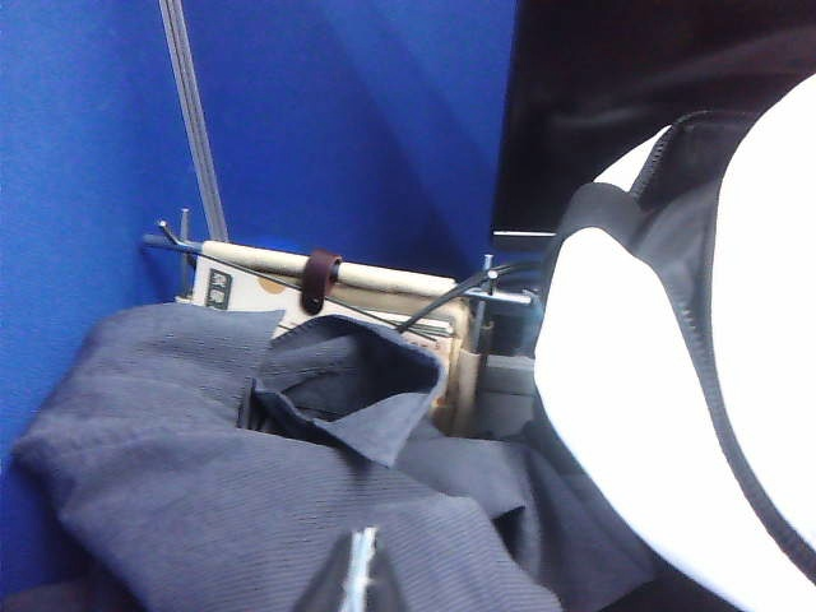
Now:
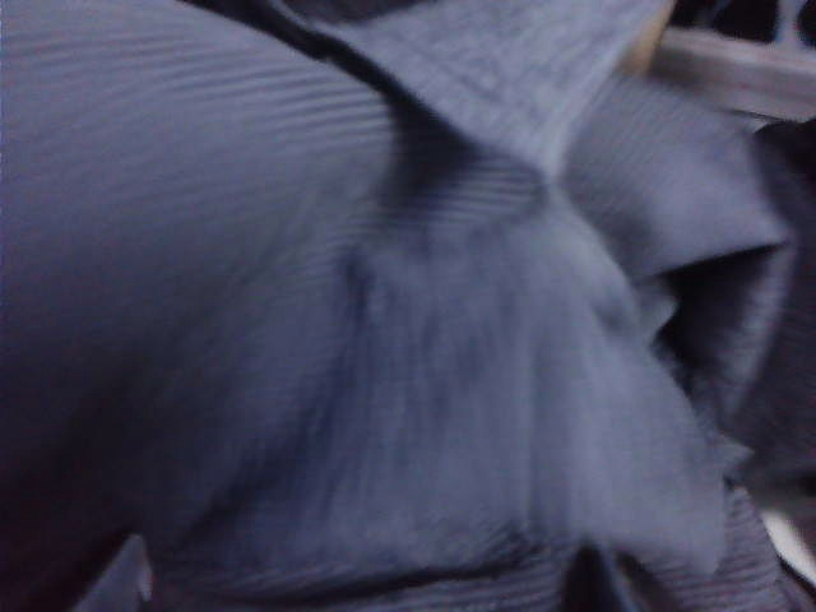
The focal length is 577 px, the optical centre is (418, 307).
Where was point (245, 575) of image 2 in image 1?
out of view
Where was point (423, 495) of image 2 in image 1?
out of view
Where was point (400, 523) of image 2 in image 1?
out of view
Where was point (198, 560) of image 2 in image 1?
out of view
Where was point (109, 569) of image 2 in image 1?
on the gripper
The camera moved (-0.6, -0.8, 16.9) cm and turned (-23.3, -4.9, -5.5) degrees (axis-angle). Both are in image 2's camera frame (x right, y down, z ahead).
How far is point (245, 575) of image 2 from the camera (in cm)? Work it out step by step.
In image 1: out of view, so can't triangulate
Depth: about 9.3 cm
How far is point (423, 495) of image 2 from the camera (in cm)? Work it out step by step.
In image 1: out of view, so can't triangulate
Depth: about 9.3 cm
